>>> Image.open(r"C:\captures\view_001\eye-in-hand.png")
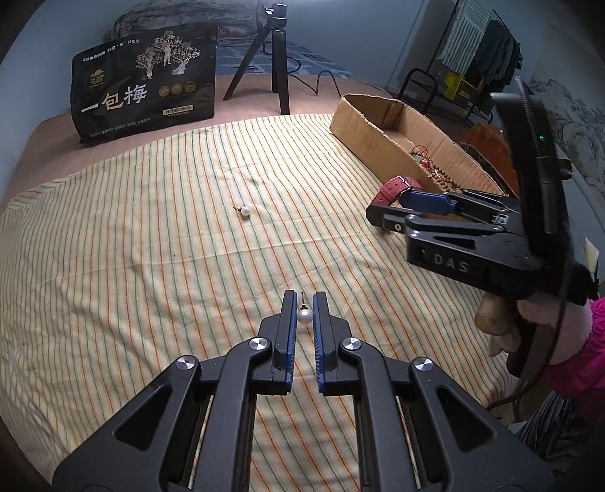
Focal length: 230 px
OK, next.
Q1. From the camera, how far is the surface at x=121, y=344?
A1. 12.0 centimetres

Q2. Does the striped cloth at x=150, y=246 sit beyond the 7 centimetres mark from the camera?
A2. yes

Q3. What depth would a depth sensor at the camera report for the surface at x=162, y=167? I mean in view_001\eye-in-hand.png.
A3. 21.6 centimetres

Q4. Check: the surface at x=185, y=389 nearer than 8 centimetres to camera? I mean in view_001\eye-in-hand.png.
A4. yes

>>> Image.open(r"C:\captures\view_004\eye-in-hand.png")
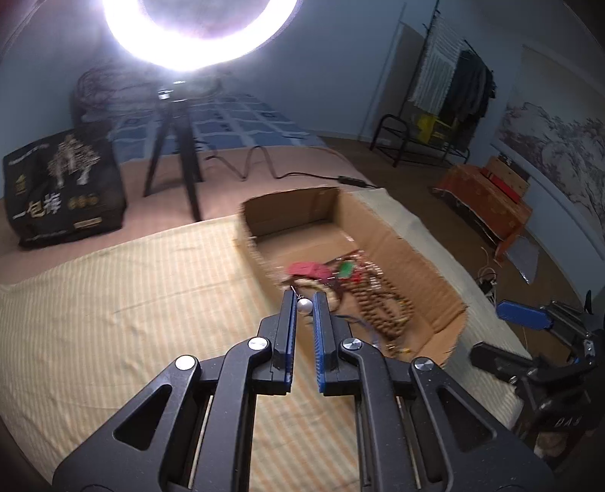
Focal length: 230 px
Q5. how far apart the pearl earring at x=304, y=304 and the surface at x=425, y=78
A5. 205.9 centimetres

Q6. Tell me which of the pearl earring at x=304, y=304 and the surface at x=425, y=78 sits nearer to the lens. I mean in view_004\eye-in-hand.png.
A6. the pearl earring at x=304, y=304

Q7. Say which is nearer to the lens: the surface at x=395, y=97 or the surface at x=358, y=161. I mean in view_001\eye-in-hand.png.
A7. the surface at x=358, y=161

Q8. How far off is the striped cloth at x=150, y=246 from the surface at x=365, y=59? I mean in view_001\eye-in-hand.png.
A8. 211.4 centimetres

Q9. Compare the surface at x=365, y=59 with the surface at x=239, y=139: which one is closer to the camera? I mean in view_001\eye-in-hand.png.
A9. the surface at x=239, y=139

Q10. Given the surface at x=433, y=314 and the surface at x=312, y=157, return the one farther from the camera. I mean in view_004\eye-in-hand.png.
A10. the surface at x=312, y=157

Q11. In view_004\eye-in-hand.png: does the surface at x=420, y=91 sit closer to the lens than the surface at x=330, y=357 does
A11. no

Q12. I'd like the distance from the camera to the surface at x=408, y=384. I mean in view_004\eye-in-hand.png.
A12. 6.2 centimetres

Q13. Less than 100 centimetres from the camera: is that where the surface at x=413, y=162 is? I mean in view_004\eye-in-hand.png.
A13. no

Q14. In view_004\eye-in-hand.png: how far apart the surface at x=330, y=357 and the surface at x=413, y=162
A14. 234.0 centimetres

